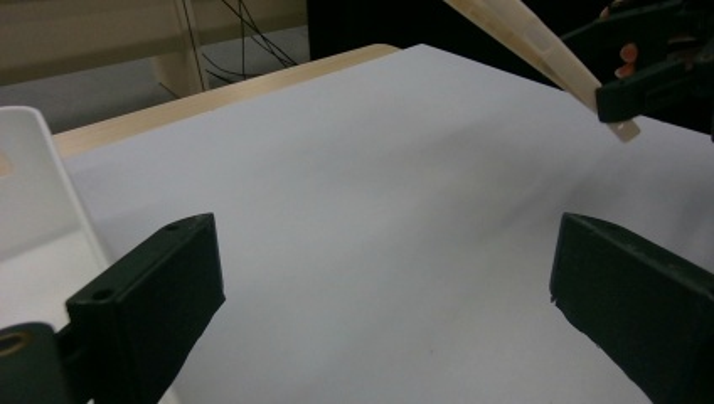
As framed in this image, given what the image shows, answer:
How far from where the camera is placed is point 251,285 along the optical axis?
0.247 m

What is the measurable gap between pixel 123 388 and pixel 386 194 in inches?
10.96

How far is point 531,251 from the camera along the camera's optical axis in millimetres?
284

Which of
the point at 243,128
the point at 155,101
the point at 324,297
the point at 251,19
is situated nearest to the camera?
the point at 324,297

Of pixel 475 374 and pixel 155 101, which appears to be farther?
pixel 155 101

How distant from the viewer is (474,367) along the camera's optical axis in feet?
0.694

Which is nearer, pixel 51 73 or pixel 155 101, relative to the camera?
pixel 51 73

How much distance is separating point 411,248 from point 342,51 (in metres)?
1.395

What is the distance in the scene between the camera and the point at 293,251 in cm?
27.1

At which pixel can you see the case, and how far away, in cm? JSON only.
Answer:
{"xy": [538, 46], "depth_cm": 19.8}

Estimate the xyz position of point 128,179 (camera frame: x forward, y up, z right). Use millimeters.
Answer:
(326, 21, -204)

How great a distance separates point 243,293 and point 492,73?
1.637 ft

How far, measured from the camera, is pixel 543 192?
342 millimetres

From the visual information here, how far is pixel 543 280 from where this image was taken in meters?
0.264

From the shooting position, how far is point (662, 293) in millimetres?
66

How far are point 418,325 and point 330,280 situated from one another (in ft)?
0.216

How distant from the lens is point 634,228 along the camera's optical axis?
312 mm

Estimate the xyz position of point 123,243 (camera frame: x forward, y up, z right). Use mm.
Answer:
(268, -30, -172)
